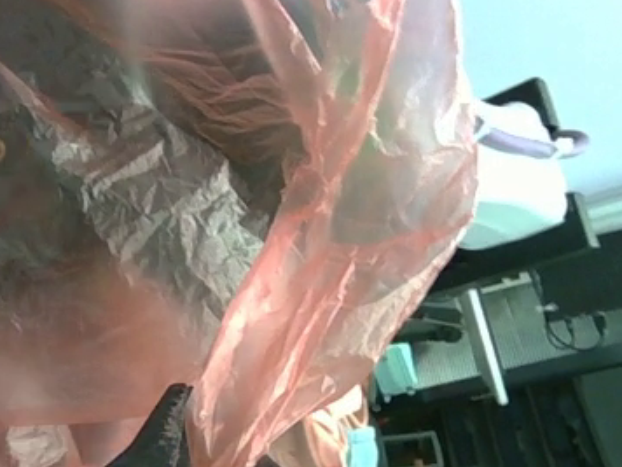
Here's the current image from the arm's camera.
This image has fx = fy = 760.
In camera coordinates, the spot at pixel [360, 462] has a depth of 93.0 centimetres.
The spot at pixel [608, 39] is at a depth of 80.7 centimetres.
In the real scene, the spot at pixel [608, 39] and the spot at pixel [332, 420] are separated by 48.8 centimetres, point to point.
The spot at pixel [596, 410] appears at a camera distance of 469.8 centimetres.
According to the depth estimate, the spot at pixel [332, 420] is 86.9 centimetres from the camera.
